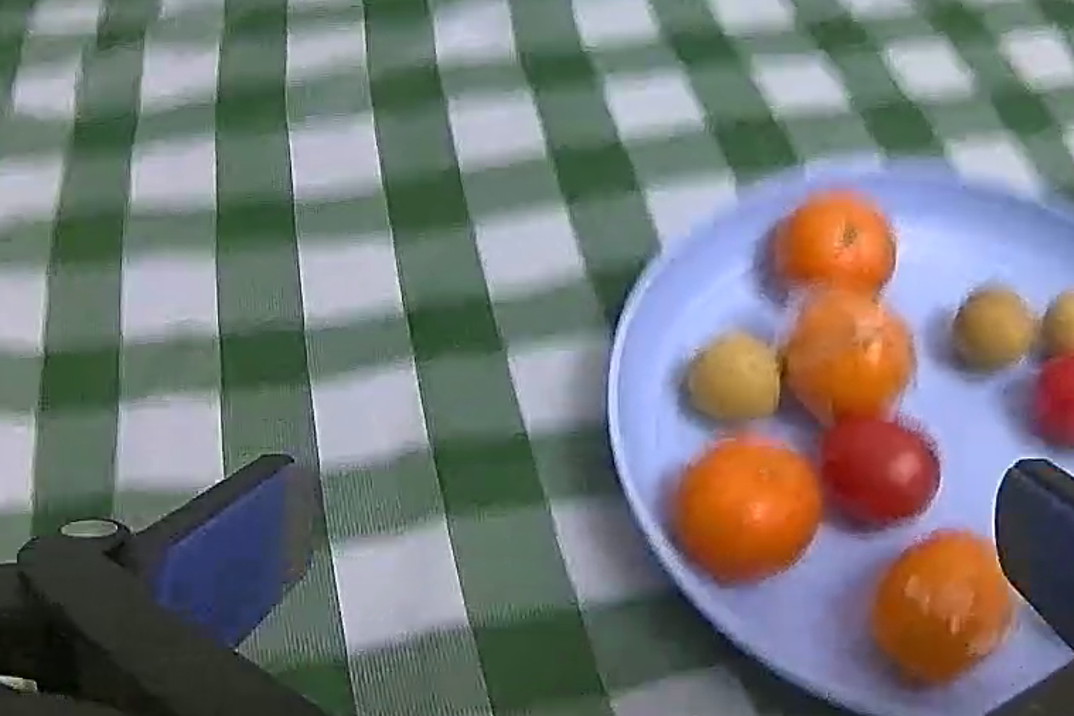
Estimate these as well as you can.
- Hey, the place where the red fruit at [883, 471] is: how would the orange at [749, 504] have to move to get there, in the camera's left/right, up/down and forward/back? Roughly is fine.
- 4 centimeters to the right; 0 centimeters up; 1 centimeter forward
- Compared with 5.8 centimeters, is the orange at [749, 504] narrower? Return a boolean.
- True
